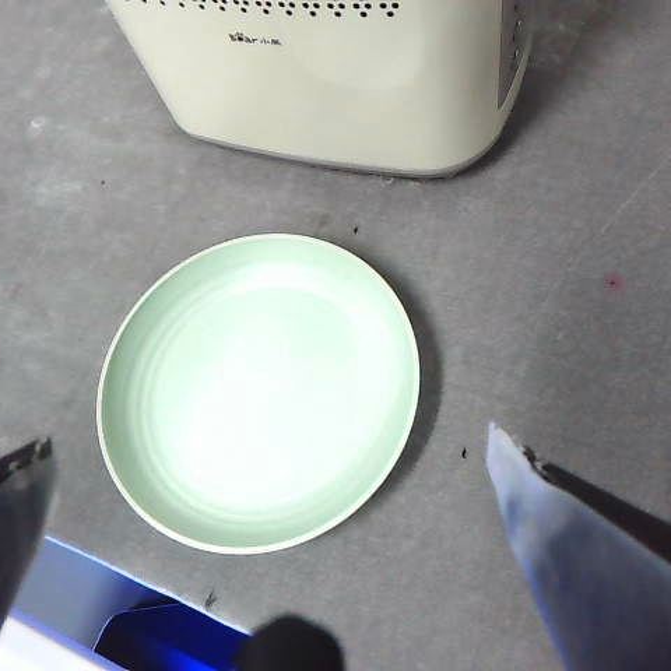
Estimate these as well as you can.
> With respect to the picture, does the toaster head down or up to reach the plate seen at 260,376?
Down.
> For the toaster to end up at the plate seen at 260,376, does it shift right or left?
Left.
